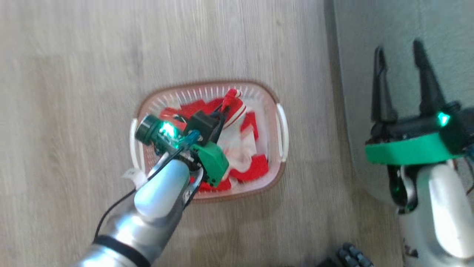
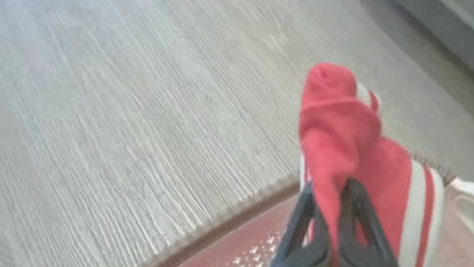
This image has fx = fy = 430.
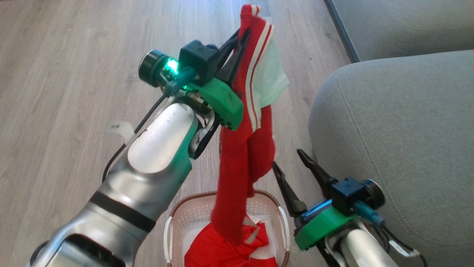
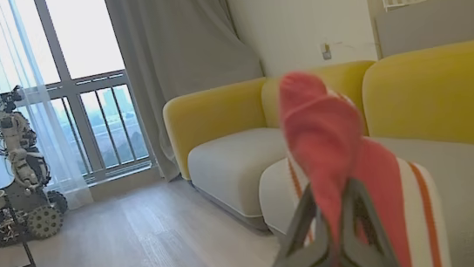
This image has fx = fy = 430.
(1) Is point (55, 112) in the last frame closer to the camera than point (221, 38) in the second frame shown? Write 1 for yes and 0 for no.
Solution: 0
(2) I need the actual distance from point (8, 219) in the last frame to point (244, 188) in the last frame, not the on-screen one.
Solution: Roughly 183.0 centimetres
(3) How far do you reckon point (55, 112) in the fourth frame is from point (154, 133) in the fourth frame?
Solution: Roughly 70.3 centimetres
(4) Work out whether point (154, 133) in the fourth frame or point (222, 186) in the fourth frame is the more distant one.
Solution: Point (154, 133) in the fourth frame
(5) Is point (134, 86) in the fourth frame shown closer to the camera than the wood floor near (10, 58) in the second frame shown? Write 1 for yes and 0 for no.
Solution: 0
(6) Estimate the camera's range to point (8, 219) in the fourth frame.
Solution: Roughly 303.9 centimetres
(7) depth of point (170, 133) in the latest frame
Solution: Roughly 303.0 centimetres
